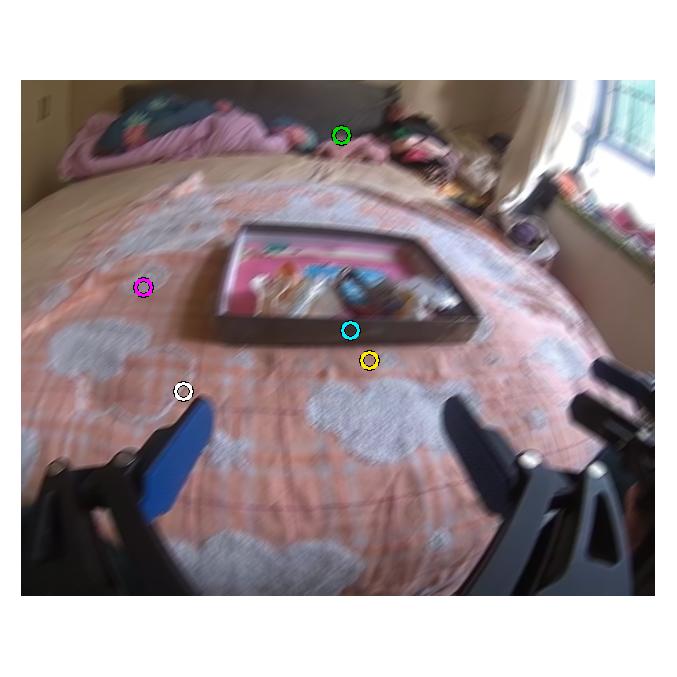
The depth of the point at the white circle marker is 21.7 cm.
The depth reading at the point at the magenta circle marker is 30.6 cm.
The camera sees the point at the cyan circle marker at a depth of 28.1 cm.
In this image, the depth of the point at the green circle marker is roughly 164.0 cm.
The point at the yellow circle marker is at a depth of 28.4 cm.
